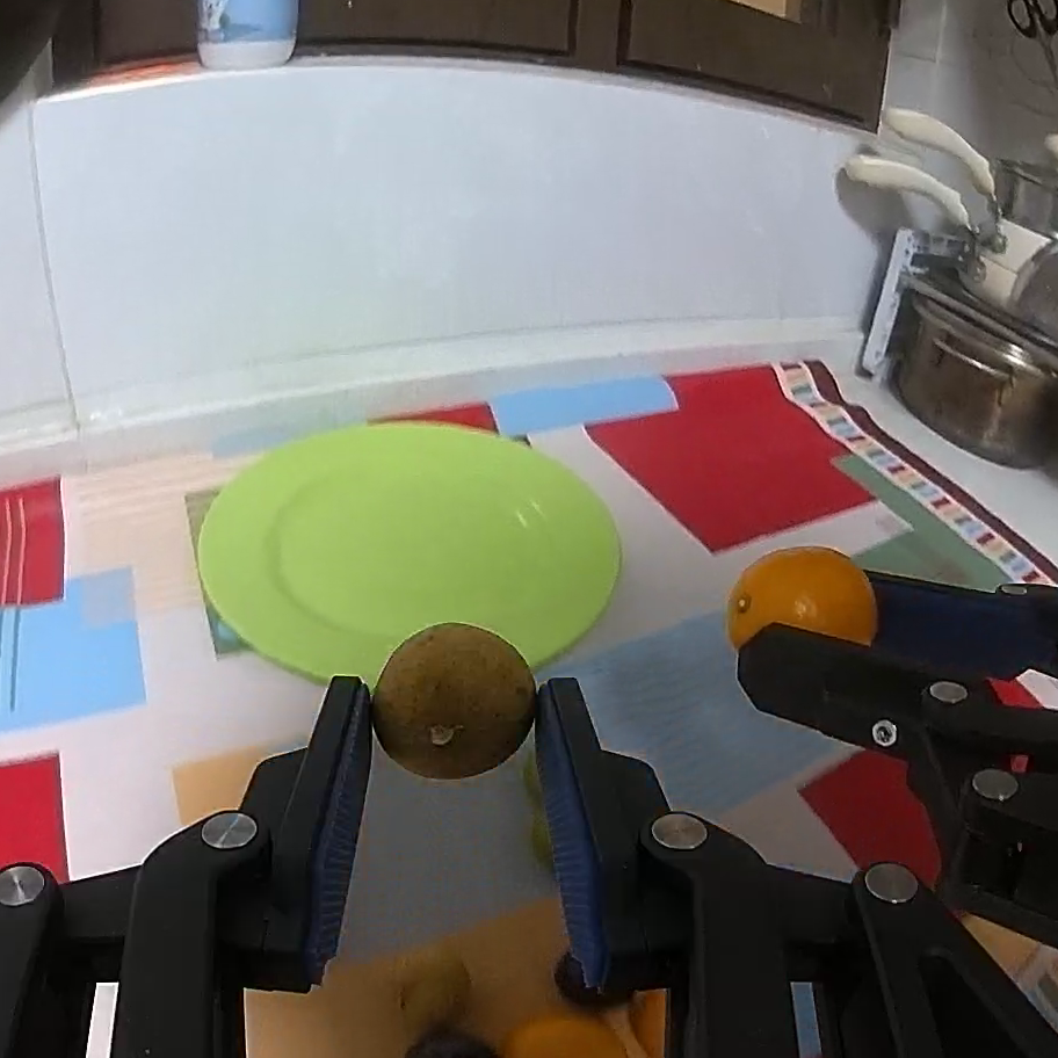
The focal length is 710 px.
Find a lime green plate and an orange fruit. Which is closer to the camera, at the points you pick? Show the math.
Lime green plate: at (360, 538), depth ≈ 38.5 cm
Orange fruit: at (805, 586), depth ≈ 13.1 cm
Compare the depths: 13.1 < 38.5
Closer: orange fruit
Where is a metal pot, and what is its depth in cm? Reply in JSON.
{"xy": [972, 386], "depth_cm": 50.9}
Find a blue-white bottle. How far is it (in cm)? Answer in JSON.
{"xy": [251, 36], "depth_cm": 32.1}
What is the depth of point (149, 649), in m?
0.314
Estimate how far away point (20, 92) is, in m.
0.278
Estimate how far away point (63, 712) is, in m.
0.278
